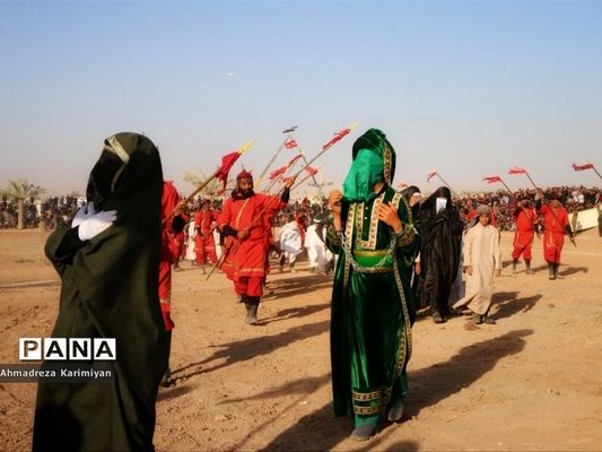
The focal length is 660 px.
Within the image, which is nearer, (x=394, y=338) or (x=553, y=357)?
(x=394, y=338)

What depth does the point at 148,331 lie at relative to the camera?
3020 mm

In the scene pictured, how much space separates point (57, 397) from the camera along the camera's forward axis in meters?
2.96

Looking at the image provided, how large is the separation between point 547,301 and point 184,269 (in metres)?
10.6

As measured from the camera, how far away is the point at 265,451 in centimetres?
473

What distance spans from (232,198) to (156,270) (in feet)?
22.1

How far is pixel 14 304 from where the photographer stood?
11461mm

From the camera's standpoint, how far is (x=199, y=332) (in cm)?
918

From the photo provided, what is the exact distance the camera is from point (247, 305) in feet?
31.9

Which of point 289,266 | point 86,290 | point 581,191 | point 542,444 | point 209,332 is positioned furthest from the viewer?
point 581,191

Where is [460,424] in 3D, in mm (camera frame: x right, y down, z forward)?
(1252, 1558, 5174)

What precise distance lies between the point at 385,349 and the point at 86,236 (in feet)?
9.14

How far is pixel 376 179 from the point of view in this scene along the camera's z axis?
5.00 metres

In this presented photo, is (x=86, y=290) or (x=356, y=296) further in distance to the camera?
(x=356, y=296)

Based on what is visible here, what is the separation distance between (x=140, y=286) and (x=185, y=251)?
18.2 meters

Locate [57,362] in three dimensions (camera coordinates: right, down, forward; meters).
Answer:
(-1.11, 0.62, 2.99)

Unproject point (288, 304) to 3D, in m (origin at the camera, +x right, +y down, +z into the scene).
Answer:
(-0.22, 1.41, 11.77)

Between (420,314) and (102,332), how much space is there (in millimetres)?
8165

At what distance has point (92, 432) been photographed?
115 inches

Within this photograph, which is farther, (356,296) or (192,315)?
(192,315)

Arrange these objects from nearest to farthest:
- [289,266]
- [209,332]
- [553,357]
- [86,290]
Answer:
[86,290] → [553,357] → [209,332] → [289,266]

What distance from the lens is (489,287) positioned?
30.6 ft

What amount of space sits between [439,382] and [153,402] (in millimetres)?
4051
